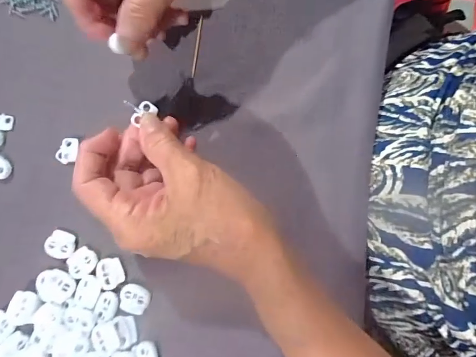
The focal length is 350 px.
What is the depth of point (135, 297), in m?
0.254
